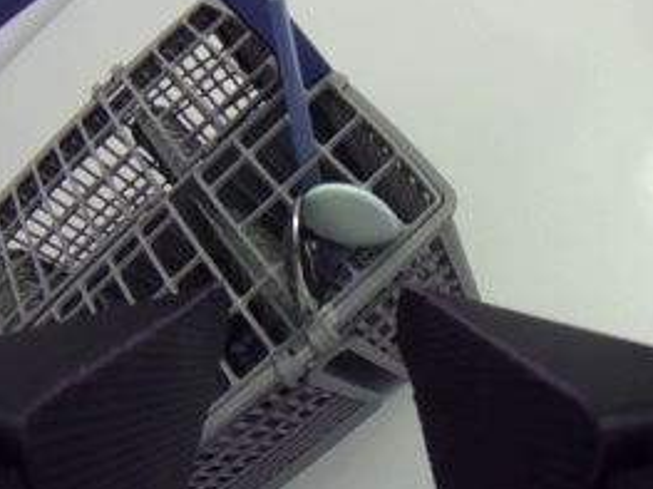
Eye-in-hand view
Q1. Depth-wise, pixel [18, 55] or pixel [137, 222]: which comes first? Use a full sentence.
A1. Of pixel [137, 222] and pixel [18, 55], the one nearer the lens is pixel [137, 222].

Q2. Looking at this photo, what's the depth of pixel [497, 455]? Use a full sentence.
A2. The estimated depth of pixel [497, 455] from the camera is 68 mm.

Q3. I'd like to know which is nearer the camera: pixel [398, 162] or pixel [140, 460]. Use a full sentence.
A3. Checking pixel [398, 162] against pixel [140, 460], the one with less depth is pixel [140, 460].

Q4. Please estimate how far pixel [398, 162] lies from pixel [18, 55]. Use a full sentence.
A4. Pixel [18, 55] lies at a distance from pixel [398, 162] of about 502 mm.

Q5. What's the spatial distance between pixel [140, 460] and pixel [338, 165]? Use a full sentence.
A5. The segment joining pixel [140, 460] and pixel [338, 165] has a length of 111 mm.

